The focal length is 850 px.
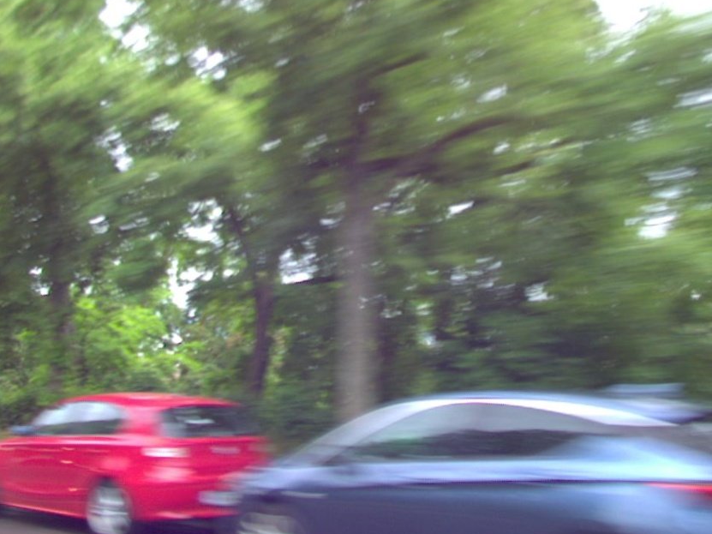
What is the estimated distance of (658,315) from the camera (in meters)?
10.1

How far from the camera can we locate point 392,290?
17157 mm

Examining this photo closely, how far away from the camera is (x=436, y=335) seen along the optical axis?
1610 cm

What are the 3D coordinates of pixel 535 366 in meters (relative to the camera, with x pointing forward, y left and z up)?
(13.26, -2.71, -1.49)

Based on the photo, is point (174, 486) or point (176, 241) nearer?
point (174, 486)

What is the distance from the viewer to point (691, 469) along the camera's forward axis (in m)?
4.48

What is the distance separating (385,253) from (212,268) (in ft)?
23.0

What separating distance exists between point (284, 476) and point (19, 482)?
4.18 metres

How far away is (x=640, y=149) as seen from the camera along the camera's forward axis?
6.56 meters

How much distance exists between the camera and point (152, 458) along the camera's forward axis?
757 cm

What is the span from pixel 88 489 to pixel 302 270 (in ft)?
13.9

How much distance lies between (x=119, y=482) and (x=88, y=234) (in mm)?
7422

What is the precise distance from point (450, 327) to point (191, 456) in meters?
9.51

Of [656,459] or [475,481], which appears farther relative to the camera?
[475,481]

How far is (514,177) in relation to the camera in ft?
30.9

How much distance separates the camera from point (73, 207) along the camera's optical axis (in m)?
13.2

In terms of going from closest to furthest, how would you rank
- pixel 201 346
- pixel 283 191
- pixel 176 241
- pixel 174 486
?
pixel 174 486 → pixel 283 191 → pixel 176 241 → pixel 201 346

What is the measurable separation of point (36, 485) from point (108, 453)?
1.36 metres

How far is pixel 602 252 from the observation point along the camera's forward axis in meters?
10.0

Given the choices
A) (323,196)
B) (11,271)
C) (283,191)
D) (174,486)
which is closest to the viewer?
(174,486)

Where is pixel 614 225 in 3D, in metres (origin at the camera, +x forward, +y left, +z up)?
(9.94, -2.87, 0.43)

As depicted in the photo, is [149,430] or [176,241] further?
[176,241]

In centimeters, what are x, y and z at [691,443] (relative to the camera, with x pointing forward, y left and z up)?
(461, -177, -91)
